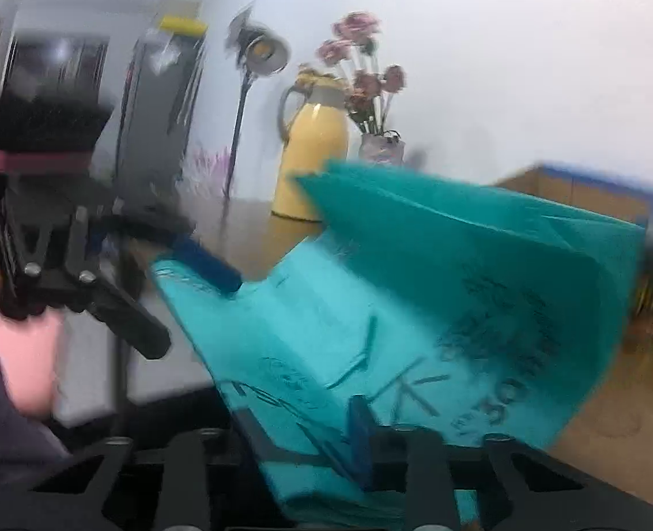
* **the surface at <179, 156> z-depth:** 265 cm
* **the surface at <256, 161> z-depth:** 188 cm
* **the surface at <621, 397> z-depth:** 28 cm
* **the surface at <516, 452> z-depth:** 8 cm
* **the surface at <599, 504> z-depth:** 5 cm
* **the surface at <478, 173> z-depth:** 96 cm
